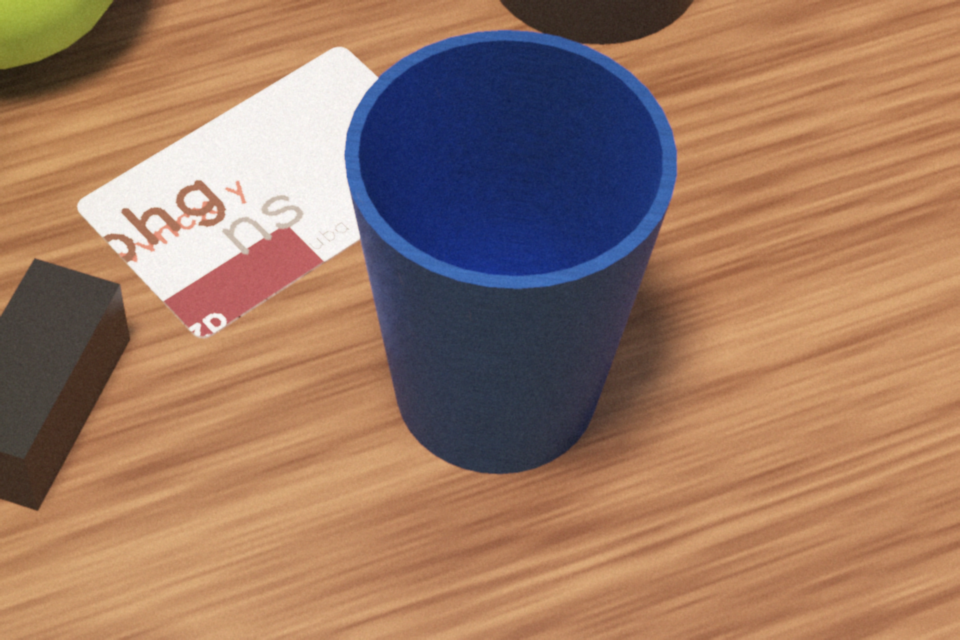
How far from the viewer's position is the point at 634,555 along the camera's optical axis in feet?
1.625

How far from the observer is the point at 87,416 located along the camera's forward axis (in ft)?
1.679

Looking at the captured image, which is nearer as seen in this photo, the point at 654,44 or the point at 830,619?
the point at 830,619

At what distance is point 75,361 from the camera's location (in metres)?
0.494

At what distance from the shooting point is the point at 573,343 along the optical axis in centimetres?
45.7

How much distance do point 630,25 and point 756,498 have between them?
0.144 m

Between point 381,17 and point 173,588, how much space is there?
17.9 cm

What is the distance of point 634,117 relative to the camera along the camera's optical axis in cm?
46.3

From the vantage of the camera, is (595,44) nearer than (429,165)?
No

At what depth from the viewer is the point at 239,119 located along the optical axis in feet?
1.855

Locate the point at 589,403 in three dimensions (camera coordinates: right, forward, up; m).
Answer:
(0.025, 0.496, -0.019)

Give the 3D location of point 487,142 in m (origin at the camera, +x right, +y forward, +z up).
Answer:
(0.002, 0.489, 0.040)

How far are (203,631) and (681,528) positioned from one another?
11.1cm

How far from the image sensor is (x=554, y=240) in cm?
50.8

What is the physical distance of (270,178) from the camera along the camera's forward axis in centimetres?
55.5

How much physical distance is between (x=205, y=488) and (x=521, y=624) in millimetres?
80

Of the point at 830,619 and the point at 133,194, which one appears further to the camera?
the point at 133,194
